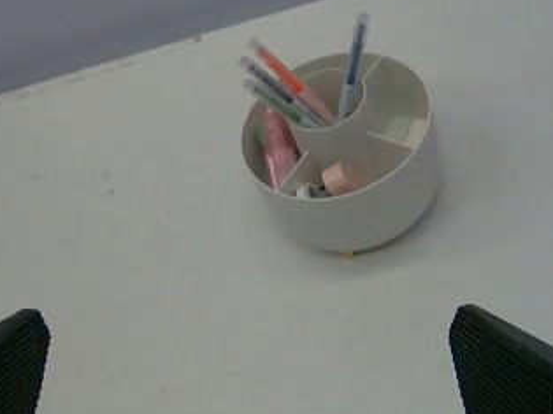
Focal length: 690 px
[request] Given the spot at pixel (271, 18) and the low white round plastic tub at (378, 207), return the one farther from the camera.
[reply] The spot at pixel (271, 18) is further.
[request] Which sits closer to the camera, the spot at pixel (216, 81) or the spot at pixel (380, 309), in this frame?
[reply] The spot at pixel (380, 309) is in front.
[request] Need depth of the spot at pixel (494, 292) from the camera.
[reply] Maybe 510 millimeters.
